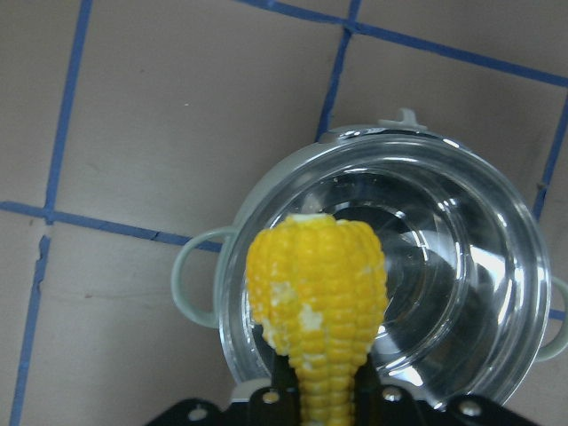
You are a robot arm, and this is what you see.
Tell me the distance between the spot at (324, 381) and the spot at (18, 69). Give it in inches. Round it. -> 16 inches
Looking at this photo, what's the depth of the spot at (130, 87), in inches? Round it. -> 15 inches
What is the depth value of the spot at (405, 18), in inches? Round it. -> 16 inches
What's the distance to the spot at (18, 69) from the camera position, in inches? Round it. -> 15 inches
Tell me which of the spot at (40, 290) and the spot at (324, 381) sits nearer to the lens. -> the spot at (324, 381)
Which is at less depth: the spot at (469, 302) or the spot at (296, 246)? -> the spot at (296, 246)
